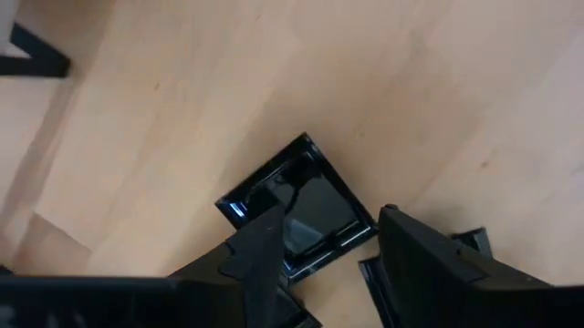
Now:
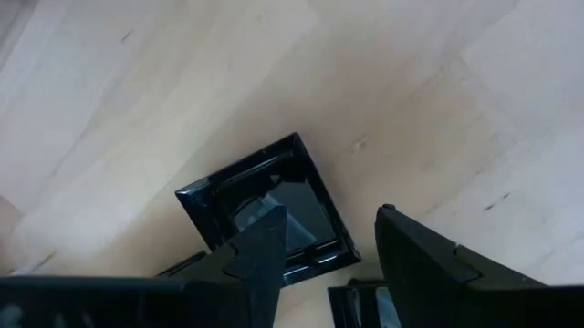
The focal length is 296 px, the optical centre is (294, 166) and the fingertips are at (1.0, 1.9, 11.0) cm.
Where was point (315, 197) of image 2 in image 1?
[333, 188]
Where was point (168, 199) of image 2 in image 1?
[210, 209]
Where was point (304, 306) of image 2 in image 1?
[343, 283]
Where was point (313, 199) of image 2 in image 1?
[332, 190]
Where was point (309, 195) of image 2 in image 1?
[328, 187]
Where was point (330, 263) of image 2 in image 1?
[354, 242]
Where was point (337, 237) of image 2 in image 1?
[357, 217]
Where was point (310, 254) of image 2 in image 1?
[332, 241]
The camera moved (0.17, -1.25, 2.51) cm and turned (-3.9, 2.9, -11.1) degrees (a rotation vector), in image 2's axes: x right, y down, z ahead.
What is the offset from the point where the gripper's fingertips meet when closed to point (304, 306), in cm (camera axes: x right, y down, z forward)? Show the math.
Same point in image 1: (343, 283)
Lens distortion: small
Without the rotation = (343, 283) rotated by (3.9, -2.9, 11.1) degrees = (306, 265)
Shift in y = 265 - 306 = -41 px
Pixels from centre = 265 - 166 = 99 px
Depth = (focal length * move down - pixels from centre * move ahead) / shift = (296 * (-1.25) - 99 * 2.51) / (-41) = (-370 - 248.49) / (-41) = -618.49 / (-41) = 15.1 cm
Right of the camera = (x - centre x) * depth / focal length = (304 - 294) * 15.1 / 296 = 0.5 cm
Down from the camera = (y - centre y) * depth / focal length = (306 - 166) * 15.1 / 296 = 7.1 cm
From the fingertips = (right, down, depth) - fingertips = (0.5, 7.1, 15.1) - (1.0, 1.9, 11.0) = (-0.5, 5.2, 4.1) cm
Would the fingertips close on that exact spot? no
